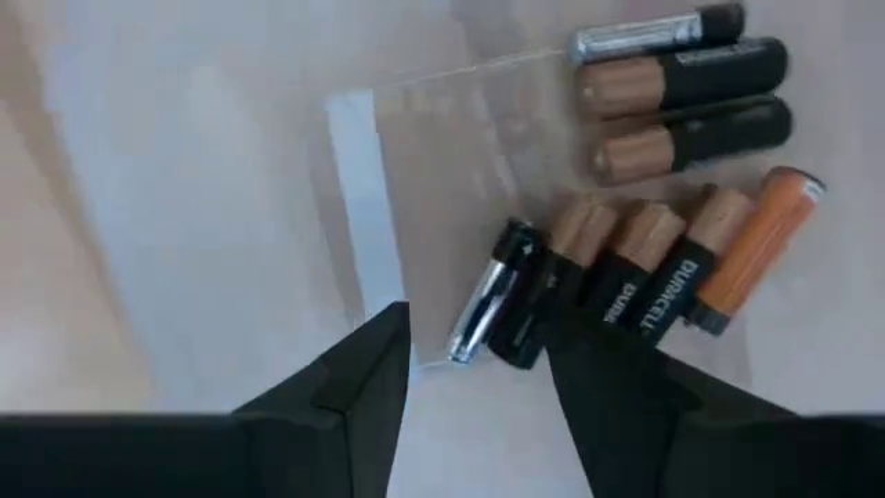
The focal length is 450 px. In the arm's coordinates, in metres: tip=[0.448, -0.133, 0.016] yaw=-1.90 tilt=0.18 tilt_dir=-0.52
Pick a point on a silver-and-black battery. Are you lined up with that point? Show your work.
Silver-and-black battery: pixel (492, 299)
Spot straight below the gripper: (477, 306)
Error right in the image ≈ 0.004 m
Error up in the image ≈ 0.003 m
Image right, in the arm's axes = (cos(yaw), sin(yaw)) = (cos(-1.90), sin(-1.90)) = (-0.323, -0.946)
Image up, in the arm's axes = (-sin(yaw), cos(yaw)) = (0.946, -0.323)
Move = error right × image right + error up × image up = 0.004 × (-0.323, -0.946) + 0.003 × (0.946, -0.323) = (0.002, -0.005) m
Target = tip + move = (0.448, -0.133) + (0.002, -0.005) = (0.450, -0.138) m
Distance to move = √(0.002² + (-0.005)²) = 0.005 m
Lined up (within 0.02 m)? 0.005 < 0.02, so yes
